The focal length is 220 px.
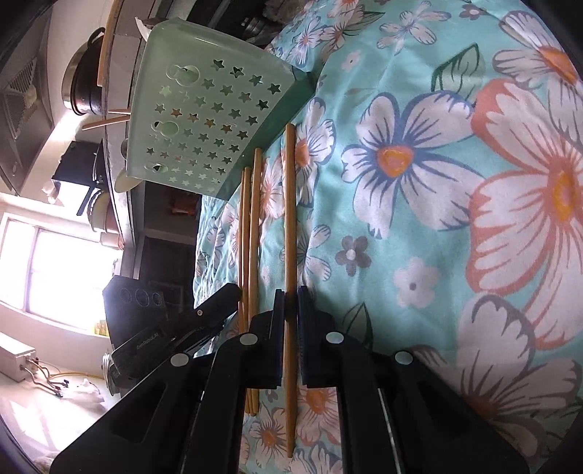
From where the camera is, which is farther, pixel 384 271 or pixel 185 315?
pixel 185 315

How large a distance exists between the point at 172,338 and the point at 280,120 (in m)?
0.203

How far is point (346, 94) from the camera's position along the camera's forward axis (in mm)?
102

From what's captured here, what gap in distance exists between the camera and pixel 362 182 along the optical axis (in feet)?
0.298

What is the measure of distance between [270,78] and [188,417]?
19.9 cm

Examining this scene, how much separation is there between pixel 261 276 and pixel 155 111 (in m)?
0.168

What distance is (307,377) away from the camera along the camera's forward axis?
0.064 metres

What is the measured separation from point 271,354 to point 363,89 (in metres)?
0.128

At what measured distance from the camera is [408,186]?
7.1cm

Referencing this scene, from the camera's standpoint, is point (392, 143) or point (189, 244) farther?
point (189, 244)

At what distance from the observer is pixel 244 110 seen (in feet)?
0.532

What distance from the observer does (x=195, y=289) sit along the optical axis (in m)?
0.371

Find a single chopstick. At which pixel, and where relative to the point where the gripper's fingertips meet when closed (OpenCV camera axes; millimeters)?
[290,218], offset (0, -50, 7)

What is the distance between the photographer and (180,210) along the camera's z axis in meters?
1.041

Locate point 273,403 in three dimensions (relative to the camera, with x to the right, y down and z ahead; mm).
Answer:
(-11, 113, 127)

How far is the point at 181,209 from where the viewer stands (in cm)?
104.4

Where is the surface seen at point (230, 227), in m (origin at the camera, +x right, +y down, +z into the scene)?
(-0.066, -0.015, 0.244)

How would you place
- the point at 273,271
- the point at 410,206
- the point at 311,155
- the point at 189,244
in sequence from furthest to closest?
the point at 189,244 → the point at 273,271 → the point at 311,155 → the point at 410,206
